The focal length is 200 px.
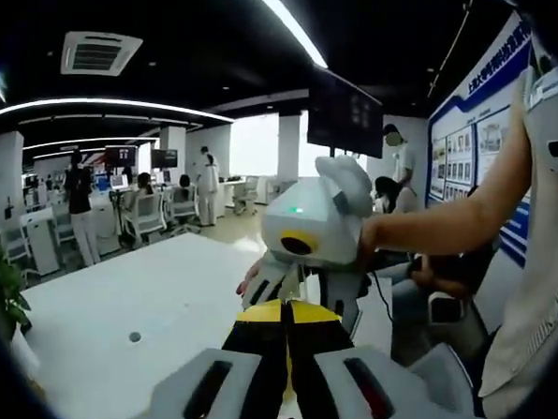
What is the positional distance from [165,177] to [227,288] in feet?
11.347

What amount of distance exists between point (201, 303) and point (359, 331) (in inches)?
19.48

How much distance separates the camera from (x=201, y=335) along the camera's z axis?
1.406ft

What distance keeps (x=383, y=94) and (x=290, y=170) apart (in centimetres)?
293.3

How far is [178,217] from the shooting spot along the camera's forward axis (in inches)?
119.64

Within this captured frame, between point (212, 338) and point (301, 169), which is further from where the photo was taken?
point (301, 169)

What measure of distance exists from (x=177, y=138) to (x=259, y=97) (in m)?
3.493

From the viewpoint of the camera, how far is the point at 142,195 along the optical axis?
79.80 inches

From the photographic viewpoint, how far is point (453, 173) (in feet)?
6.857

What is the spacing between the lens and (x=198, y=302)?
22.25 inches

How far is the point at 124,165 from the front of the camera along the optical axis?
2.517m

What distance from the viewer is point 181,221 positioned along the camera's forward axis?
3.308m

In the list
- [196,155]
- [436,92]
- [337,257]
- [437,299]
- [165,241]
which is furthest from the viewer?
[196,155]

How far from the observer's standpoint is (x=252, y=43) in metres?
2.074

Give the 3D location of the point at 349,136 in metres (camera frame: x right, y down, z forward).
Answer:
(0.331, -0.344, 0.848)

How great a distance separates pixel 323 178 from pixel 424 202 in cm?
472.9

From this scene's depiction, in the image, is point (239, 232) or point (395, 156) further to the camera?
point (239, 232)

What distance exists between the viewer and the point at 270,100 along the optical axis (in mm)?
4092

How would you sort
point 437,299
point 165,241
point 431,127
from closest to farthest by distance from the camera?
point 437,299, point 165,241, point 431,127

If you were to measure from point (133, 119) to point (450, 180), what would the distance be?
293.30 inches

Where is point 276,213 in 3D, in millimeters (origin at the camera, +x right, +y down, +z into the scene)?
(-2, 3, 136)

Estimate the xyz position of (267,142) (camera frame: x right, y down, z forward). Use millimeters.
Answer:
(-327, -1811, 5201)

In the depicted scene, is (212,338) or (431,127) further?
(431,127)
